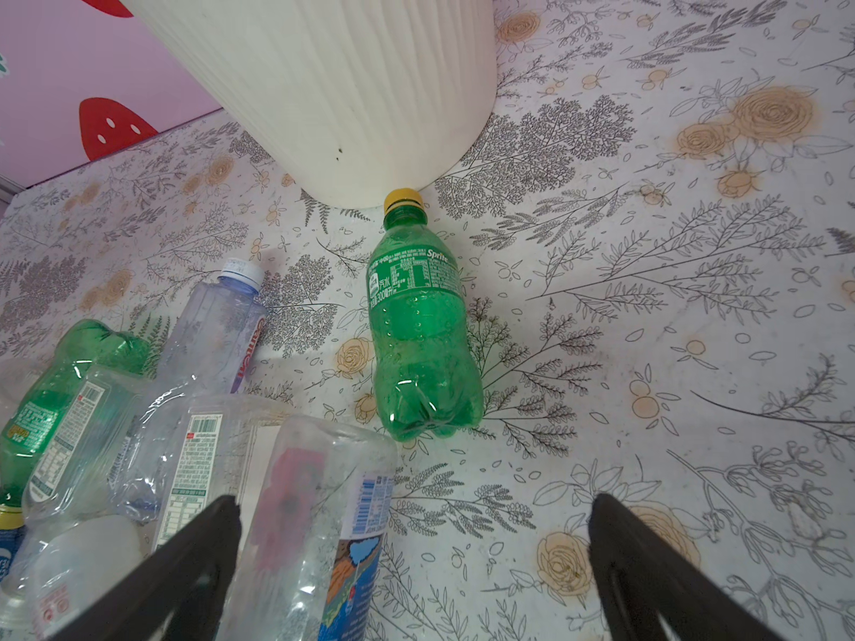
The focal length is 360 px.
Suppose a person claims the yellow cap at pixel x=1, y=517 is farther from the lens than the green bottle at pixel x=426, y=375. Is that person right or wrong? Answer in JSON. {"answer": "right"}
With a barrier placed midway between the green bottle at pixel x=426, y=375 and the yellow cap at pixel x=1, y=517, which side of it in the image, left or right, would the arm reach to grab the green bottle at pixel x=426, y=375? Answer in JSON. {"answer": "right"}
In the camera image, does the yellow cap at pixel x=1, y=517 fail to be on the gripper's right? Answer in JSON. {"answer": "yes"}
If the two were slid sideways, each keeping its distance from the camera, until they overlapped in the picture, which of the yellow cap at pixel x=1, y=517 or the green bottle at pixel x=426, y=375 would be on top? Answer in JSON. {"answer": "the green bottle"}
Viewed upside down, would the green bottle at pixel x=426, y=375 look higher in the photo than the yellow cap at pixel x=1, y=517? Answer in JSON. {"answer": "no"}
